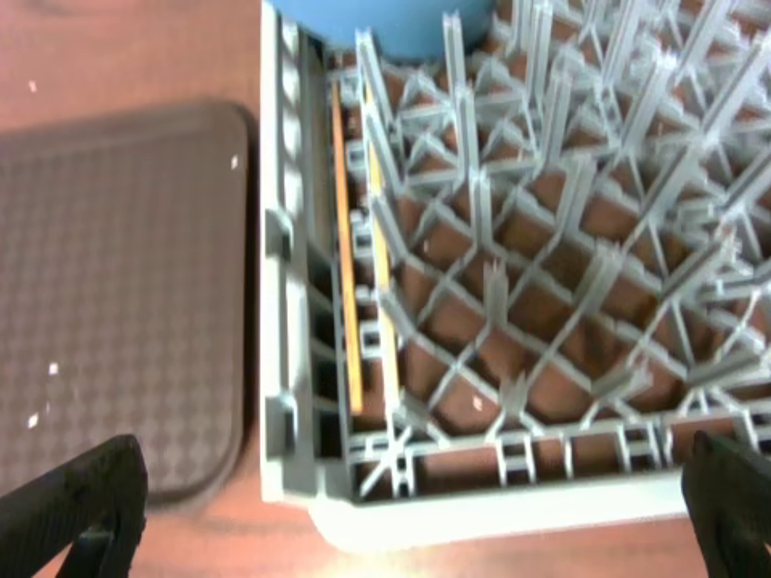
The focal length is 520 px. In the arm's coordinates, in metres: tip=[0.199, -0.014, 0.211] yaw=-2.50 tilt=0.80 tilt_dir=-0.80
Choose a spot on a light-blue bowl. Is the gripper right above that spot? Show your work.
Light-blue bowl: pixel (415, 37)
Going straight down, the gripper lands at: (472, 481)
Offset right in the picture ≈ -0.024 m
Offset up in the picture ≈ 0.260 m
Picture right, in the arm's axes = (cos(yaw), sin(yaw)) = (cos(-2.50), sin(-2.50)) = (-0.801, -0.598)
Picture up, in the arm's axes = (-sin(yaw), cos(yaw)) = (0.598, -0.801)
Move = offset right × picture right + offset up × picture up = -0.024 × (-0.801, -0.598) + 0.260 × (0.598, -0.801) = (0.175, -0.194) m
New position = tip + move = (0.199, -0.014) + (0.175, -0.194) = (0.374, -0.208) m
Distance to move = √(0.175² + (-0.194)²) = 0.261 m
Lined up (within 0.02 m)? 0.261 ≥ 0.02, so no
